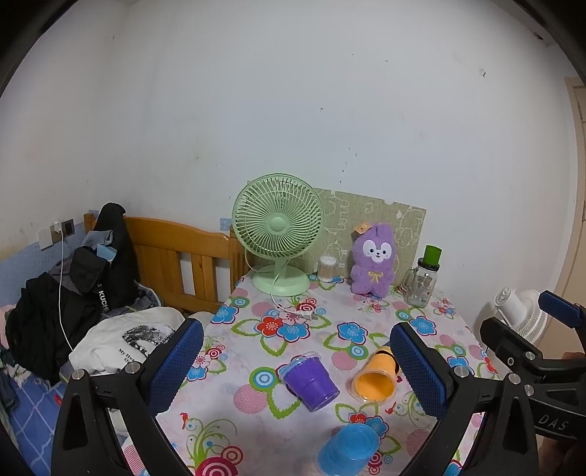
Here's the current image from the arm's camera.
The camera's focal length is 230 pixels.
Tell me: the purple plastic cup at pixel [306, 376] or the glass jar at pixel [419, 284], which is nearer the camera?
the purple plastic cup
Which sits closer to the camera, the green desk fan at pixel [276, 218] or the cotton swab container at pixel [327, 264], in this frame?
Looks like the green desk fan.
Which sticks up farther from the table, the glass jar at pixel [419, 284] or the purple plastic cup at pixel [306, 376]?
The glass jar is taller.
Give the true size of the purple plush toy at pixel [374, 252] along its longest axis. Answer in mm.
It comes to about 209 mm.
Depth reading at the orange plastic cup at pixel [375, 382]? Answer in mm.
I'd estimate 333 mm.
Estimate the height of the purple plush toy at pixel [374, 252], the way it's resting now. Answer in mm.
Its top is 187 mm up.
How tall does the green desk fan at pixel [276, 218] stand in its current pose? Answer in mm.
It stands 304 mm high.
